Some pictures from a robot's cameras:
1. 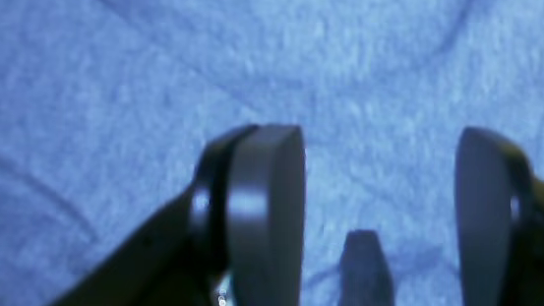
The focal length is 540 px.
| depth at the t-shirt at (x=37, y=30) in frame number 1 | 9.3 in. |
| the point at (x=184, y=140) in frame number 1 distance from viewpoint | 8.7 in. |
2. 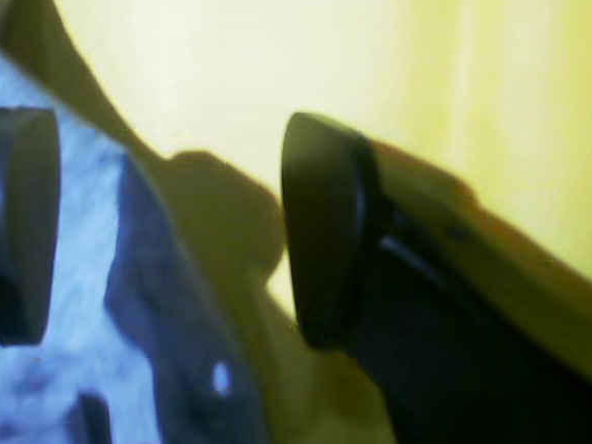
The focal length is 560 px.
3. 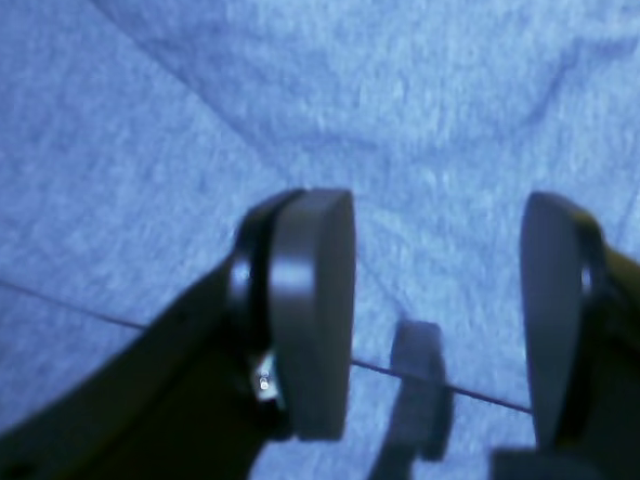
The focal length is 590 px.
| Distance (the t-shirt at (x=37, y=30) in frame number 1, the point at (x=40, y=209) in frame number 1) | 2.8 in. |
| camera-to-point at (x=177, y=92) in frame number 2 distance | 6.0 in. |
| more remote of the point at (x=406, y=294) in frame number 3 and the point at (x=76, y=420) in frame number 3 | The point at (x=406, y=294) in frame number 3. |
